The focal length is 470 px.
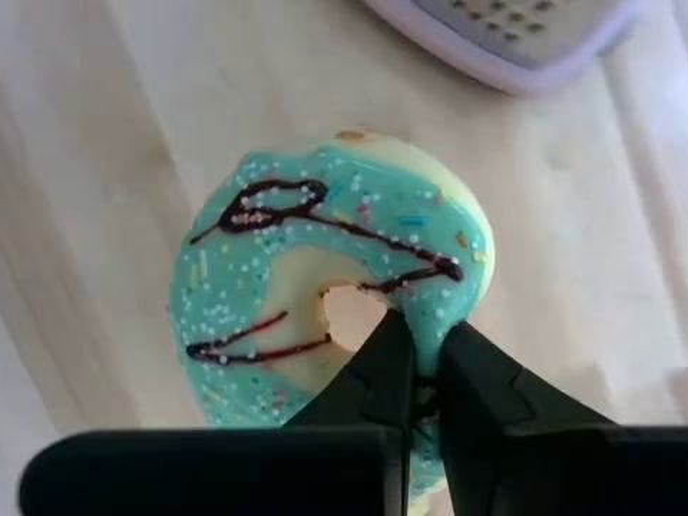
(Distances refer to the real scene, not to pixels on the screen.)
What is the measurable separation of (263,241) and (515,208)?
0.414 ft

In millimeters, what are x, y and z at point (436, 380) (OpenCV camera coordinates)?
(18, 23, 88)

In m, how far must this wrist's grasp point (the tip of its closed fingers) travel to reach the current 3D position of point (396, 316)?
0.014

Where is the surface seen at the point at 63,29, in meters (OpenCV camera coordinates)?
(-0.097, -0.080, 0.170)

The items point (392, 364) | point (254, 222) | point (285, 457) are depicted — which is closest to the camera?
point (285, 457)

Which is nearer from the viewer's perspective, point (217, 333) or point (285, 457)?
point (285, 457)

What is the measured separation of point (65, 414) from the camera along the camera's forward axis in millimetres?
176

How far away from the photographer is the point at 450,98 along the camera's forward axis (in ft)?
0.599

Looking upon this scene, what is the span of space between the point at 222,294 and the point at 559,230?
0.484ft

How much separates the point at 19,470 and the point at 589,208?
0.789 feet

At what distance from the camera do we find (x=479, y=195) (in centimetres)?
18.5

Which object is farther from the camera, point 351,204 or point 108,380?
point 108,380

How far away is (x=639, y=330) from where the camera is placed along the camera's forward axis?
194 millimetres

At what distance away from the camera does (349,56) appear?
0.586ft

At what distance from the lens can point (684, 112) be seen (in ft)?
0.629

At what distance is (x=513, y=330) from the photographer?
189mm

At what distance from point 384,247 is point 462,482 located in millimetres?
44

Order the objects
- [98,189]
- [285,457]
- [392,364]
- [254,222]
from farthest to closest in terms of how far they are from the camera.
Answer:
[98,189] > [254,222] > [392,364] > [285,457]

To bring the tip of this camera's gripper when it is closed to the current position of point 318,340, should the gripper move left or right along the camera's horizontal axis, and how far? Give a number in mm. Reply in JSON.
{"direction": "left", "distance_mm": 26}

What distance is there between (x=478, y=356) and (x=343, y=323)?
106mm

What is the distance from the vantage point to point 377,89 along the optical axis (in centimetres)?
18.0

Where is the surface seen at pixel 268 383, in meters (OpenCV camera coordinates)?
(-0.016, 0.027, 0.102)

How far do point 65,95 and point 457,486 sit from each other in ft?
0.583

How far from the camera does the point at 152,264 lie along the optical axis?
176 millimetres

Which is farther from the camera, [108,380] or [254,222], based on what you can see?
[108,380]

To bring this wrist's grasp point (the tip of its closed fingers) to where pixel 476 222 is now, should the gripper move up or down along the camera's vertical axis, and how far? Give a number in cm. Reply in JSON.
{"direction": "up", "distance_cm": 2.5}

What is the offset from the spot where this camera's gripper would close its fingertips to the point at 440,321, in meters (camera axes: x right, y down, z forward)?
(-0.001, -0.005, -0.018)
